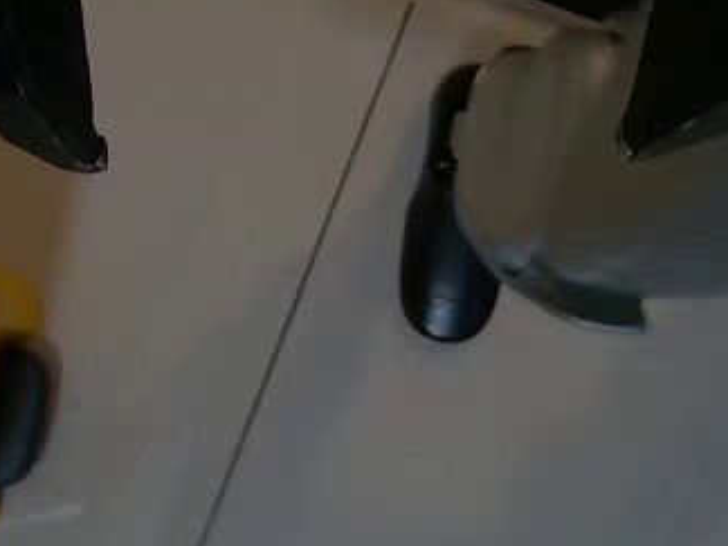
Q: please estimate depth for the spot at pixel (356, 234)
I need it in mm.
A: 615 millimetres
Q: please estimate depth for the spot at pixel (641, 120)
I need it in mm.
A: 115 millimetres
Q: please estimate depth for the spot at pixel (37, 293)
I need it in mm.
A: 590 millimetres
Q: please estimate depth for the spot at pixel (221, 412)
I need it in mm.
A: 601 millimetres
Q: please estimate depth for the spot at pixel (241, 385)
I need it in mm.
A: 604 millimetres
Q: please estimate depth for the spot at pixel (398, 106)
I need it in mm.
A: 622 millimetres
